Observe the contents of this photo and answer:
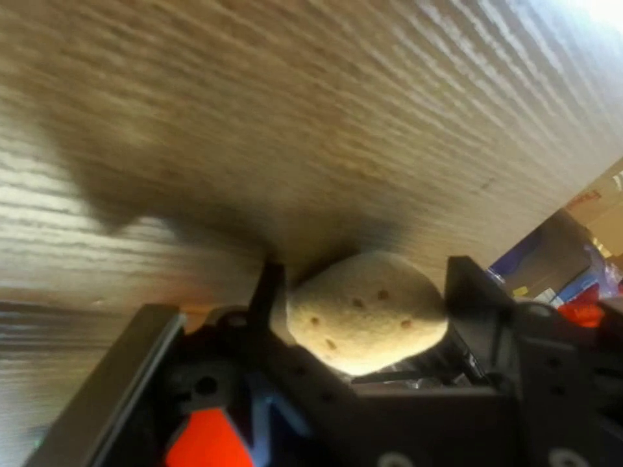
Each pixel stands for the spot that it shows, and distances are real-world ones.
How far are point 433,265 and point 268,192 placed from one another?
9.9 cm

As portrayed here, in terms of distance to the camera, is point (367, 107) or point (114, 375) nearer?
point (114, 375)

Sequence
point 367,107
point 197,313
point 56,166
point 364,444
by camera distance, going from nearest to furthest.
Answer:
point 364,444, point 56,166, point 367,107, point 197,313

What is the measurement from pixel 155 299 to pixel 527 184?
13.8 cm

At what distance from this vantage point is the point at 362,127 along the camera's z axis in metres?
0.121

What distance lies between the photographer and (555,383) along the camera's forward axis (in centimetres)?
8.9

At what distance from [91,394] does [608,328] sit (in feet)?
0.386

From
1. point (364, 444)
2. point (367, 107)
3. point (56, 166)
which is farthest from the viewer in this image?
point (367, 107)

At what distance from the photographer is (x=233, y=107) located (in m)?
0.101

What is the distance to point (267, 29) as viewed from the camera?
0.091 m

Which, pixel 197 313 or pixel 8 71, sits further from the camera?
pixel 197 313

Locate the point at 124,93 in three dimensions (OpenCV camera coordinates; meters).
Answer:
(-0.035, -0.026, 0.088)

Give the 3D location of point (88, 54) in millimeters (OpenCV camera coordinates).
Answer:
(-38, -31, 80)

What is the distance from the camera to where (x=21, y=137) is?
0.086 meters

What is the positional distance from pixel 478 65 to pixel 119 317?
0.120 metres

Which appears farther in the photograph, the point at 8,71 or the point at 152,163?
the point at 152,163

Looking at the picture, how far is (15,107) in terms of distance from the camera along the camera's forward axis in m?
0.082

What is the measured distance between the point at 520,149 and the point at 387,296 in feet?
0.217

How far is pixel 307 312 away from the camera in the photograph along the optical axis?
0.152m

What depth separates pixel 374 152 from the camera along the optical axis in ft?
0.428

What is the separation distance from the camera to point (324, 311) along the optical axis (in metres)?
0.149

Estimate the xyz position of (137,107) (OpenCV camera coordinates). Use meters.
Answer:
(-0.034, -0.025, 0.091)

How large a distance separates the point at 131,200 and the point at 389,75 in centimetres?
6.7
